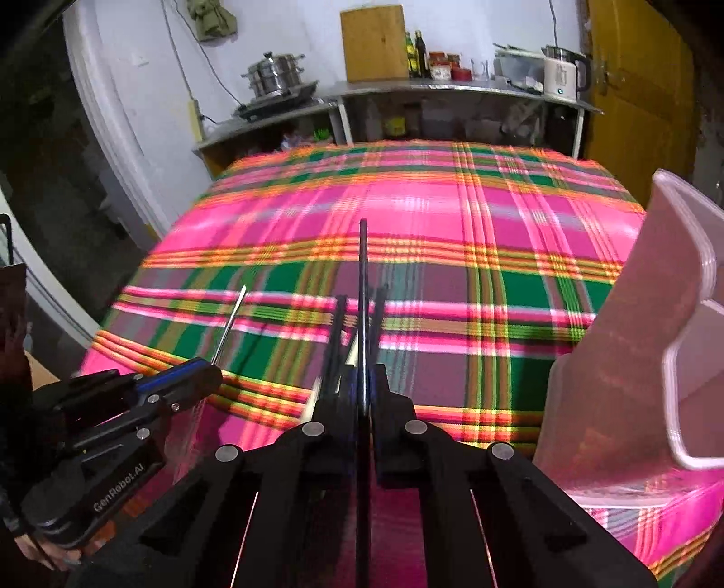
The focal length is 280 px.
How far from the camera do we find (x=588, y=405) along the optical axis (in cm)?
8.5

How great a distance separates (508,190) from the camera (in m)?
0.276

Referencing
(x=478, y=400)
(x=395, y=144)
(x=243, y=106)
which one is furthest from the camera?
(x=243, y=106)

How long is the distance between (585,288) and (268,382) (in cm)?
26.0

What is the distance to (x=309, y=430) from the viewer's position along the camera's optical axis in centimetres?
7.7

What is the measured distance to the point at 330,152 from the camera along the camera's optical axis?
42.6cm

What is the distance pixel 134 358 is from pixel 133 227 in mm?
1880

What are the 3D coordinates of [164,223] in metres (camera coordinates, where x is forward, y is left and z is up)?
(1.021, 0.900, 0.373)

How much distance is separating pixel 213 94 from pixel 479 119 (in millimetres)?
1375

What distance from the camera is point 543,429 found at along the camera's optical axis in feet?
0.412

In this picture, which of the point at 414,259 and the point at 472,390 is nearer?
the point at 472,390

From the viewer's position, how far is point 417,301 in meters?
0.199

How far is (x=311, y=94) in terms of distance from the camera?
40.09 inches

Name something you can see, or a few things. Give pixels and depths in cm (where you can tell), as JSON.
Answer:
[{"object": "thin black utensil", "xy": [363, 293], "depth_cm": 16.1}, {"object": "white kettle", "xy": [561, 74]}, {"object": "silver utensil", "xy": [231, 321]}, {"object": "translucent organizer container", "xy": [656, 339]}]

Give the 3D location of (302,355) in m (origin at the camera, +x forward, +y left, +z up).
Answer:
(0.191, 0.040, -0.036)

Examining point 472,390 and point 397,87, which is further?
point 397,87

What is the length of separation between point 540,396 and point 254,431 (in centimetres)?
18.4

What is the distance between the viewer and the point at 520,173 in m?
0.303
